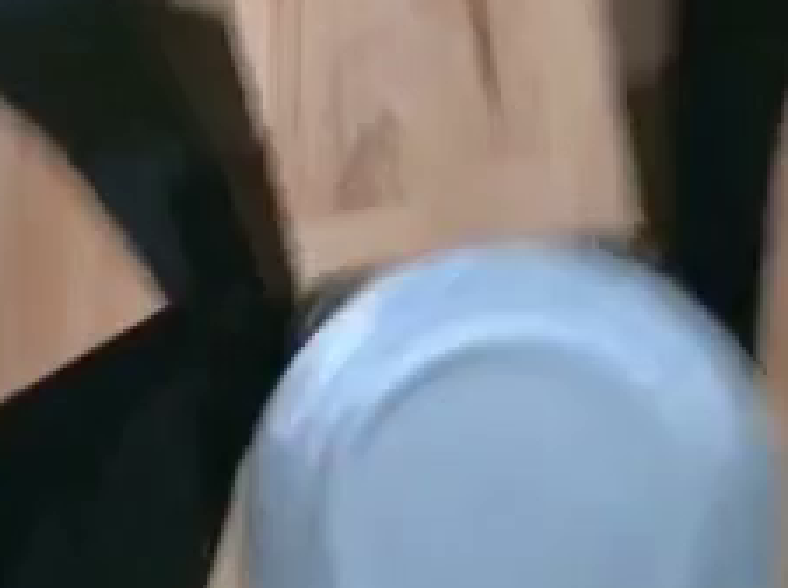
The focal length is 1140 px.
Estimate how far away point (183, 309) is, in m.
0.094
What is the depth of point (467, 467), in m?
0.092
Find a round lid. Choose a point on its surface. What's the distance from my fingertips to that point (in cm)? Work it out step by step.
Where the fingertips would meet: at (546, 330), depth ≈ 11.0 cm
Round lid: at (520, 512), depth ≈ 9.1 cm
Forward = object depth - fingertip depth = 9.1 - 11.0 = -1.9 cm
Right of the fingertips ≈ -0.4 cm
Down from the fingertips ≈ 1.2 cm
Total distance = √(forward² + right² + down²) = √((-1.9)² + (-0.4)² + 1.2²) = 2.3 cm
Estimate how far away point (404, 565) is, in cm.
9.1
